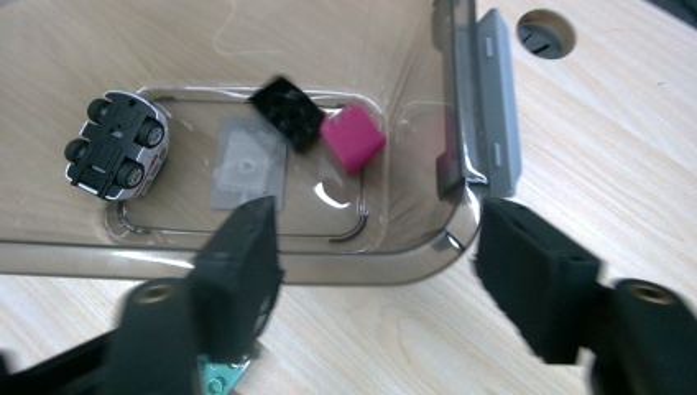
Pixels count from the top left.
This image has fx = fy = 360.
**Question:** From the viewpoint of someone standing in front of the camera but facing away from the lens, on which side, right or left, does the black block at pixel <288, 112> sit relative to the toy car?
**Answer:** right

**Question:** If you rotated the image a full 360 degrees, which side of the black block at pixel <288, 112> would the toy car be on, left or right?
**Answer:** left

